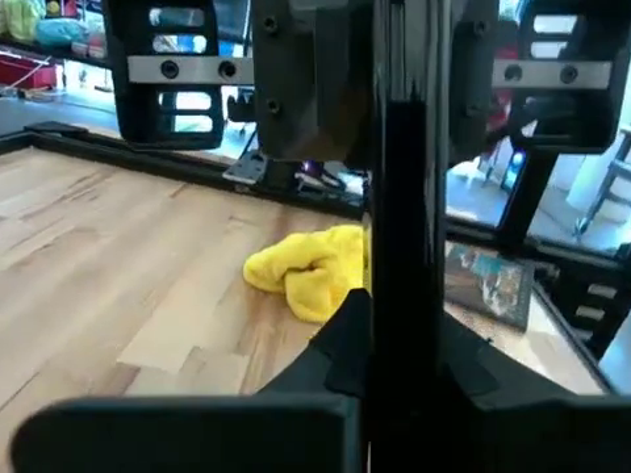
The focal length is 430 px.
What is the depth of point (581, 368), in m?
0.42
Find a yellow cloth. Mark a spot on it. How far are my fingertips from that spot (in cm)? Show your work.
Where the fingertips would meet: at (389, 315), depth ≈ 11.0 cm
Yellow cloth: at (310, 268), depth ≈ 41.2 cm
Ahead = object depth - fingertip depth = 41.2 - 11.0 = 30.2 cm
Right of the fingertips ≈ -4.8 cm
Down from the fingertips ≈ 0.8 cm
Straight-line distance = sqrt(ahead^2 + right^2 + down^2) = sqrt(30.2^2 + (-4.8)^2 + 0.8^2) = 30.6 cm
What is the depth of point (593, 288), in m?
0.68
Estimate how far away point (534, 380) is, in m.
0.06
